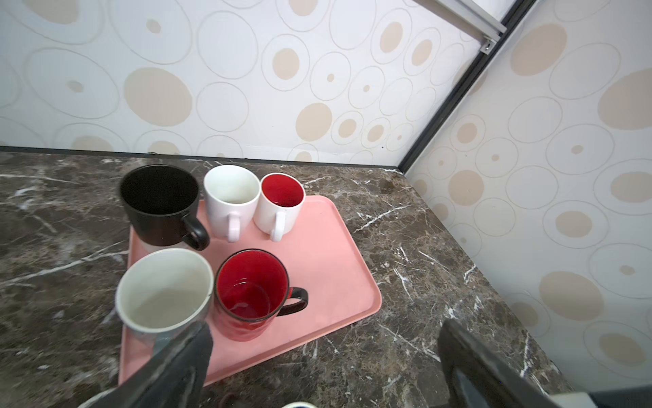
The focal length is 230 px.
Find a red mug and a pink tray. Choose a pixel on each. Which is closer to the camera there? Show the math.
Red mug: at (252, 292), depth ≈ 34.2 cm
Pink tray: at (318, 252), depth ≈ 45.1 cm
Depths: 34.2 < 45.1
Closer to the camera: red mug
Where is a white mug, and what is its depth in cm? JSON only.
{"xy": [232, 186], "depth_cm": 37.5}
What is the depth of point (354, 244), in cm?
48.8
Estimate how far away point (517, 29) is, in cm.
58.8
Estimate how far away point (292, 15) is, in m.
0.416
